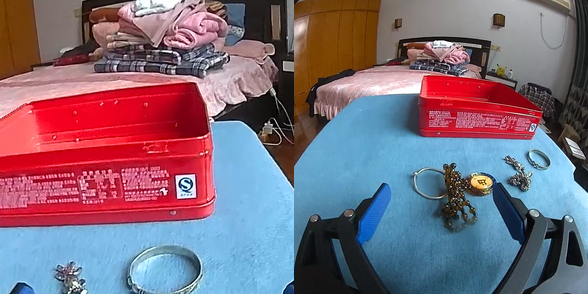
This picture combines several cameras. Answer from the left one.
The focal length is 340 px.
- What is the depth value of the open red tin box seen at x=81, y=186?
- Approx. 25.6 cm.
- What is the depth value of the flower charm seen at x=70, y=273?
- Approx. 20.7 cm.
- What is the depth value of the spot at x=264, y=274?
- Approx. 18.9 cm.
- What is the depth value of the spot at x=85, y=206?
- Approx. 26.2 cm.
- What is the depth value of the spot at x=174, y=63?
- Approx. 140.6 cm.
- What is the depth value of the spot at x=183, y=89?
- Approx. 44.2 cm.
